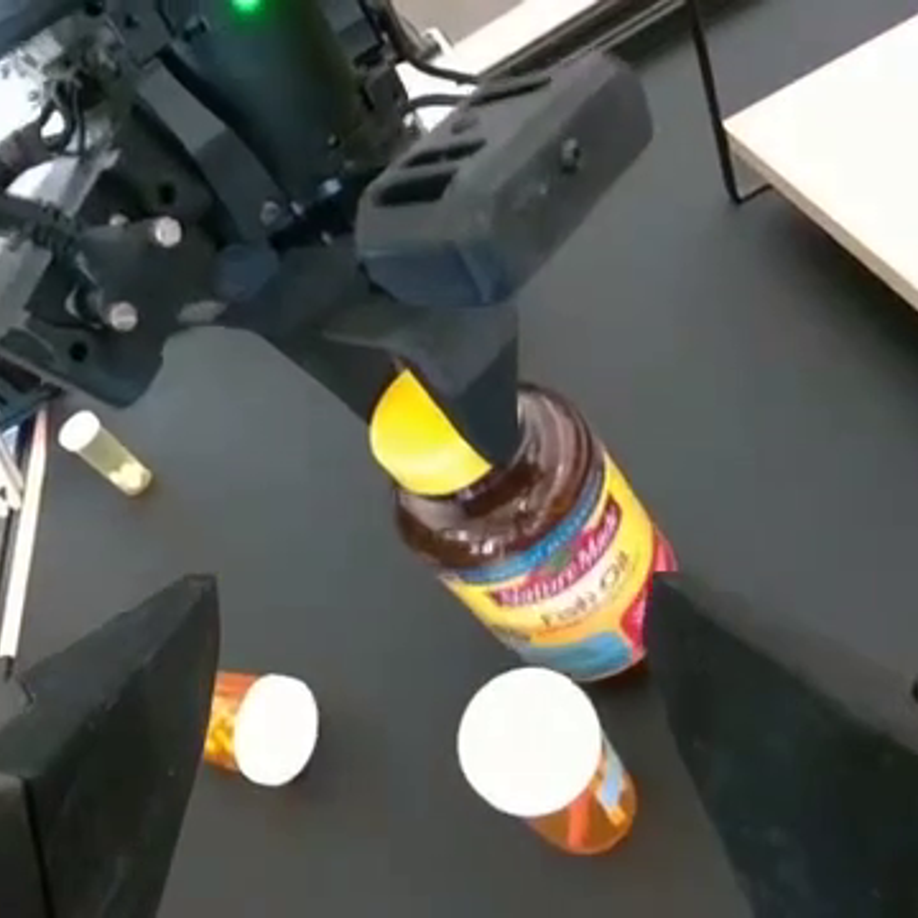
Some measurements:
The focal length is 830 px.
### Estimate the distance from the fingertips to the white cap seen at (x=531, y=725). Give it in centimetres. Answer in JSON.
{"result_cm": 16.9}

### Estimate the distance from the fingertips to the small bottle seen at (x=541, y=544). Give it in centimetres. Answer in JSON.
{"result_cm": 14.4}

